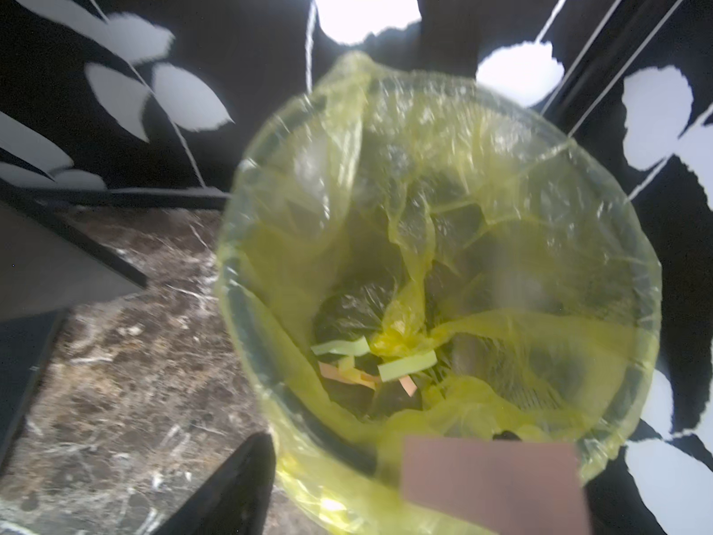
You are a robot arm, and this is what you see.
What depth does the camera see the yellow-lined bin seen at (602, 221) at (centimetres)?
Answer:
About 17.6 centimetres from the camera.
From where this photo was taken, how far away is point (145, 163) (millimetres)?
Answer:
Somewhere near 446 millimetres.
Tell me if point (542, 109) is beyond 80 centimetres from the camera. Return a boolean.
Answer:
False
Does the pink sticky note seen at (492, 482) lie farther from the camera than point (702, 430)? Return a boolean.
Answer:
False
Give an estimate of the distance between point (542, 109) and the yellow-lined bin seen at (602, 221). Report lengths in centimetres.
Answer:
25.3 centimetres
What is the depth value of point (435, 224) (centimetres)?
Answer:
Maybe 28.1 centimetres.
